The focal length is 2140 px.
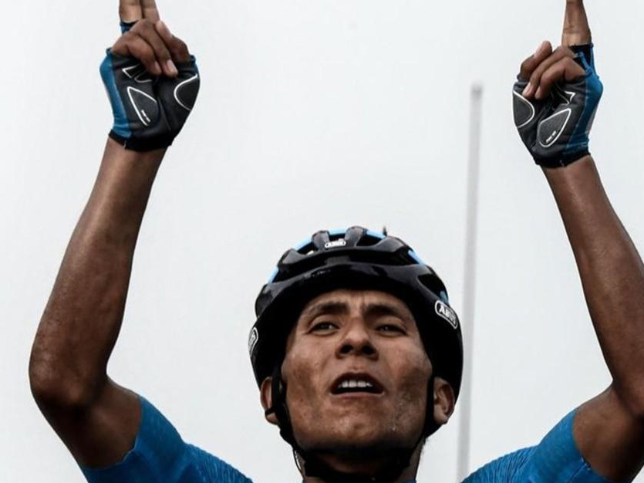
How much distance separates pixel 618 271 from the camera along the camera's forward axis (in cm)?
814

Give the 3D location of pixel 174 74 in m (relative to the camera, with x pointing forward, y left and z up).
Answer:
(8.42, 0.58, 0.66)

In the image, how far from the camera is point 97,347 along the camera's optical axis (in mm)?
8151

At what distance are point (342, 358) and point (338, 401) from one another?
20 centimetres

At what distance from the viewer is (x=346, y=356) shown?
8.80m

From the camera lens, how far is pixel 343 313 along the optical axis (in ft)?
29.7

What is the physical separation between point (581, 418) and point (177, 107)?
78.9 inches

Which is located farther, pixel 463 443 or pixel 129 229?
pixel 463 443

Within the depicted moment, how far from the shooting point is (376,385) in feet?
28.7

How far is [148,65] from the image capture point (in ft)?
27.5

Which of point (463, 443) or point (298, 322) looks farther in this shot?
point (463, 443)

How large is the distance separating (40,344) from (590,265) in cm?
212

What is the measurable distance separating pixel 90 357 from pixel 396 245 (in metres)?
1.75

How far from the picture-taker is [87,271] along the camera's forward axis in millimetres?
8158

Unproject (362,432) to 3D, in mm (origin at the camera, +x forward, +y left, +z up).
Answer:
(8658, -162, -773)

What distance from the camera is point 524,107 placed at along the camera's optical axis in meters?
8.55

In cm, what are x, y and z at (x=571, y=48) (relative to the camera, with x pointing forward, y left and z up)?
(853, -100, 77)

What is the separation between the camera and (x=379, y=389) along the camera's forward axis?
8744 mm

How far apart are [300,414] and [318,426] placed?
0.13m

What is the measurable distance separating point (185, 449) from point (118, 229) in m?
1.01
